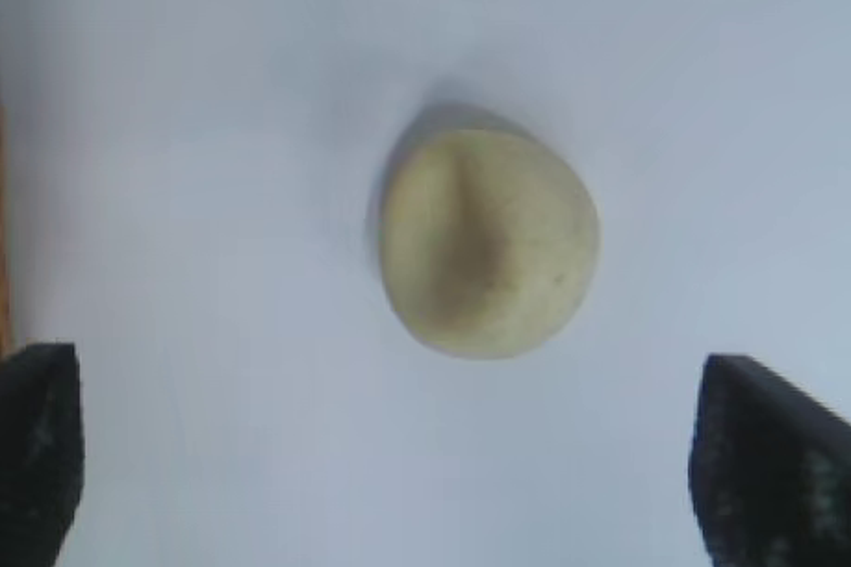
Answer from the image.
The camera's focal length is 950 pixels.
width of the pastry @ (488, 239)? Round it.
I'd say 7 cm.
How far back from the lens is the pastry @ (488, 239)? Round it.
27 cm from the camera.
